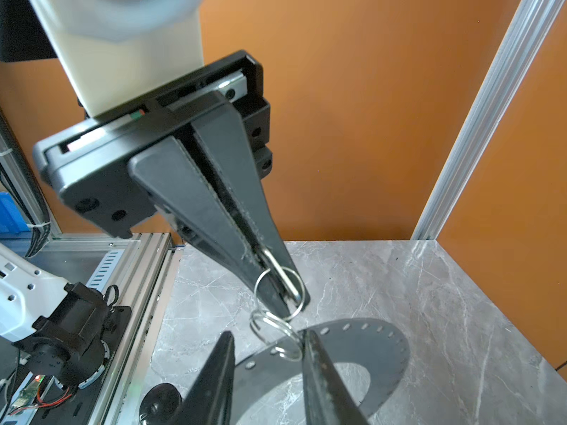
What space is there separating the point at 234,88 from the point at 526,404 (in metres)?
0.604

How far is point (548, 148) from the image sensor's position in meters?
0.461

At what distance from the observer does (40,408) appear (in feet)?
1.054

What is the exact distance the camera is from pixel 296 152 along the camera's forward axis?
0.549 m

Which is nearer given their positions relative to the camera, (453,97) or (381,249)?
(453,97)

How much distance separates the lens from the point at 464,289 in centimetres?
58.4

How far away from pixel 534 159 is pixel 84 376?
0.836 meters

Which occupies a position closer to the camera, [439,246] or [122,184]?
[122,184]

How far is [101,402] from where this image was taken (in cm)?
33.8

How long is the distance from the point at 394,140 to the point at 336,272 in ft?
1.044

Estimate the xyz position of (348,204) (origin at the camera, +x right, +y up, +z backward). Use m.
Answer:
(0.171, 0.022, -0.648)

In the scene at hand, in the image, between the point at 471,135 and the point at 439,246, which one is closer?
the point at 471,135

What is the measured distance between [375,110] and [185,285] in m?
0.541

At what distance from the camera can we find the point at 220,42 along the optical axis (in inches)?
16.38

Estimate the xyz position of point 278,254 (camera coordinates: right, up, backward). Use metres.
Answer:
(-0.003, -0.015, -0.091)

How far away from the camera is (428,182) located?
64.6 cm

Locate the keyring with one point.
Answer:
[277, 324]

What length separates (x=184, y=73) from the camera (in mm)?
102
